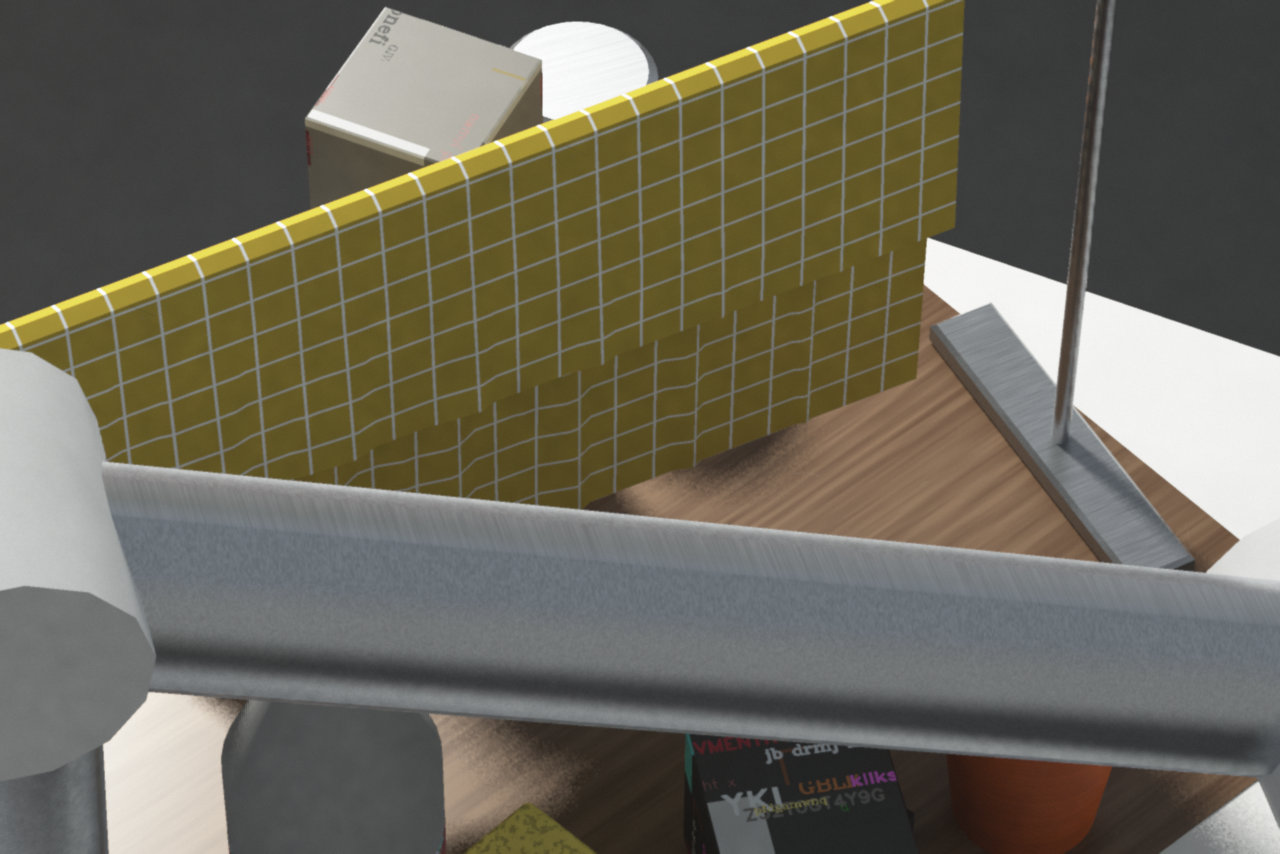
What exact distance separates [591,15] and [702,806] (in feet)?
5.30

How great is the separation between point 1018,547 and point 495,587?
79.3cm

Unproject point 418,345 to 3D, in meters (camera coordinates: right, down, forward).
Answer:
(-0.079, -0.029, 1.749)

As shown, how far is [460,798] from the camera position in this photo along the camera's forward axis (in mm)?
1896

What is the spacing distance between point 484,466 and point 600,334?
0.09m

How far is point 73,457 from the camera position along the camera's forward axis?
45.93 inches

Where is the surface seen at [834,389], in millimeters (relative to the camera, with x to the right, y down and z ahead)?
(76, -15, 1920)

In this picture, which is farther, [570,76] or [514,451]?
[570,76]

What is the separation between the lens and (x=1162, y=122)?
3.31 m

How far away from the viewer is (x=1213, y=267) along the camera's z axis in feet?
10.57

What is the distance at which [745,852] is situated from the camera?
1796mm

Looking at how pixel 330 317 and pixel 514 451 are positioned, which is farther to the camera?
pixel 514 451

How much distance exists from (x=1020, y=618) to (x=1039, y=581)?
0.053 ft

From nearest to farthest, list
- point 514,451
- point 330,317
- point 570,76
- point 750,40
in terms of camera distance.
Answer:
point 330,317 → point 514,451 → point 570,76 → point 750,40

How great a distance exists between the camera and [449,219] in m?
1.71

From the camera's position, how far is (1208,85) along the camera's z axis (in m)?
3.33

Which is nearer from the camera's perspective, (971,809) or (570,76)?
(971,809)

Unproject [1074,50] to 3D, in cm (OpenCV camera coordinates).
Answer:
(29.9, -25.9, 335.7)

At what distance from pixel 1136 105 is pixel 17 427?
2226mm

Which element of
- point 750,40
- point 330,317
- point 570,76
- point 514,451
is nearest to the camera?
point 330,317

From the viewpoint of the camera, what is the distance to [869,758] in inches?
71.87

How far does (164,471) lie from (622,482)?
2.345ft

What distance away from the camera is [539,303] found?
176.5cm
